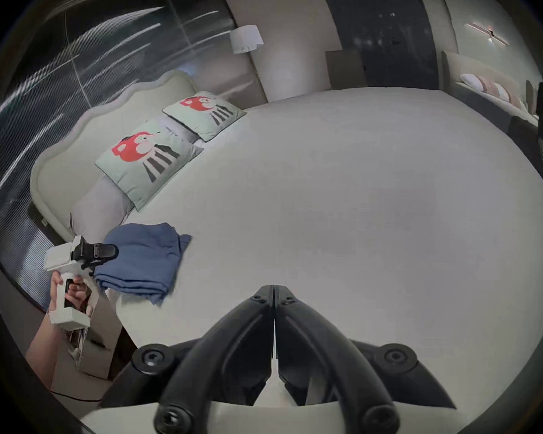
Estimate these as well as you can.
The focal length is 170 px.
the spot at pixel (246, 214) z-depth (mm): 322
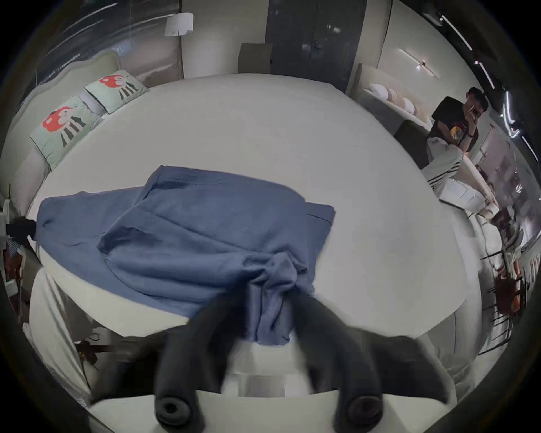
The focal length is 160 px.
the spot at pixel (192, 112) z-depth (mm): 346
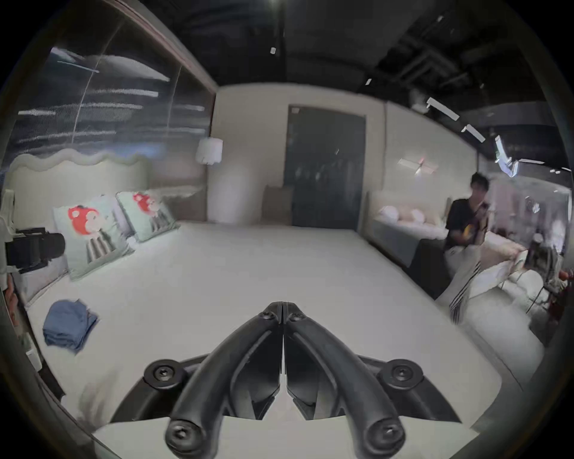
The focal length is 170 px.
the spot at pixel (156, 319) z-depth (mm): 332
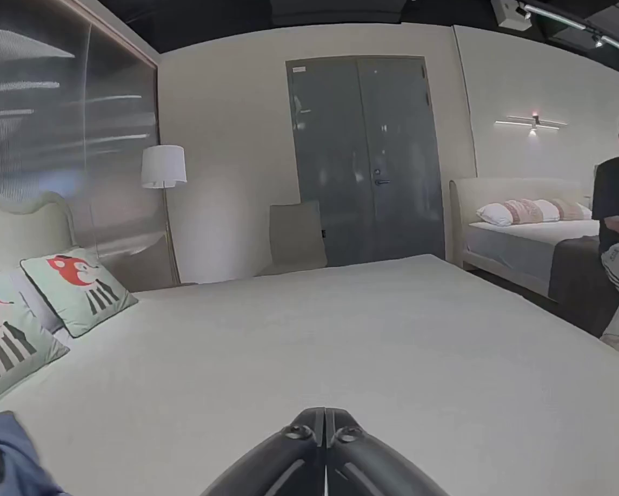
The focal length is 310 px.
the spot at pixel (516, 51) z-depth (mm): 2681
